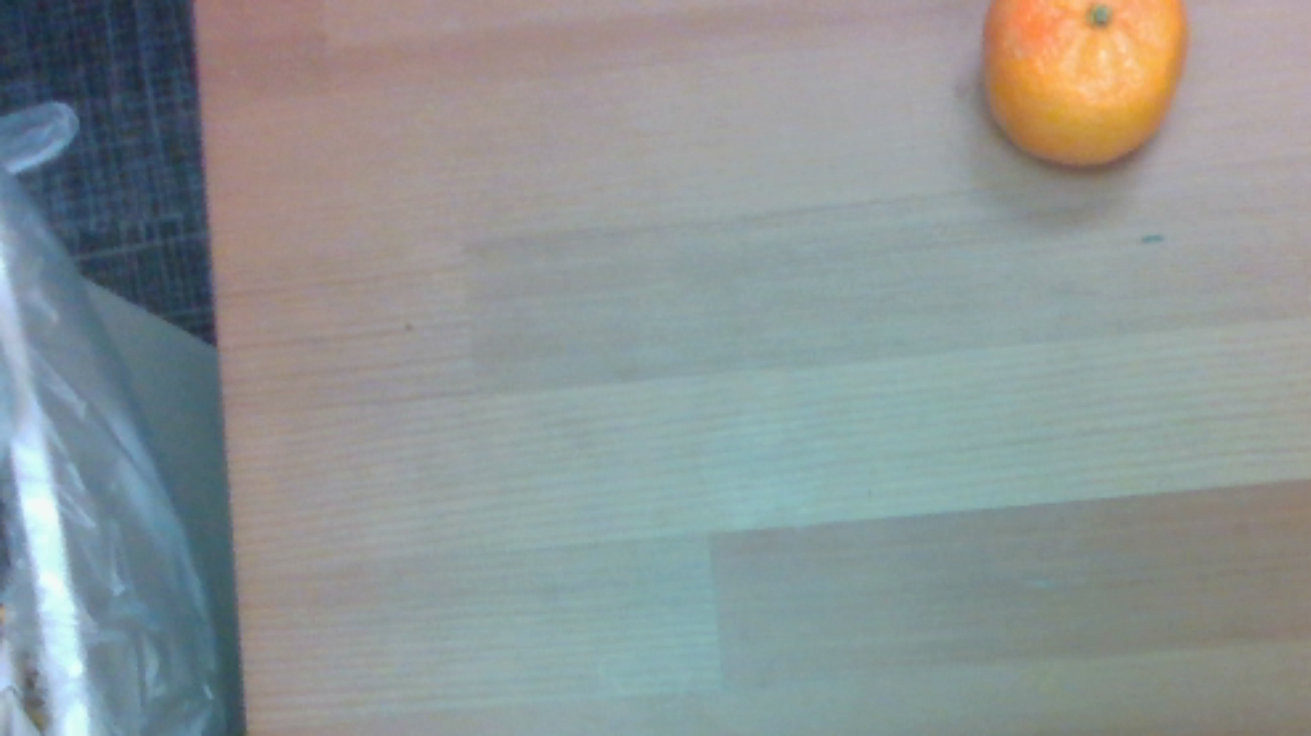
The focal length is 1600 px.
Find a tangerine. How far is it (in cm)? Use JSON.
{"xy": [1081, 64], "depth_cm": 39.1}
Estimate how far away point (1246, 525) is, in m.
0.413
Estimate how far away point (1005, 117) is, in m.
0.405
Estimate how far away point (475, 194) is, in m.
0.424
